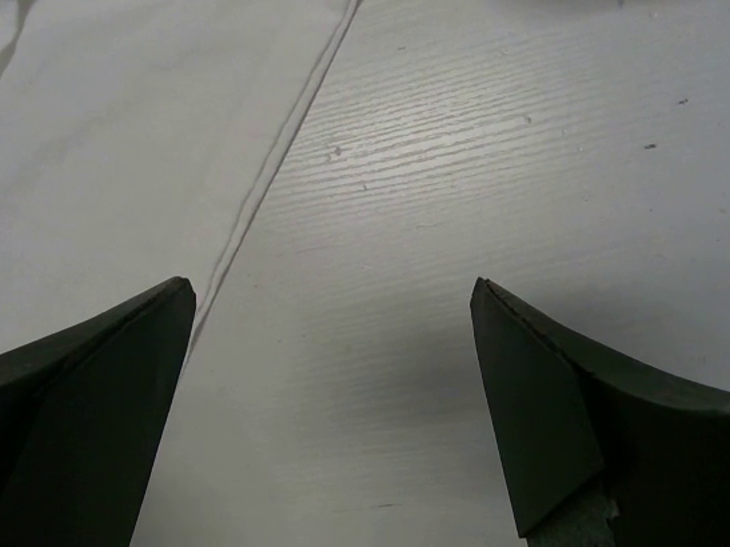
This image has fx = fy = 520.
**Is the closest approach of the TCP's axis to the white cloth near <183, 30> within 40 millimeters? Reply YES or NO.**
NO

**how much further does the gripper need to advance to be level with the white cloth near <183, 30>**
178 millimeters

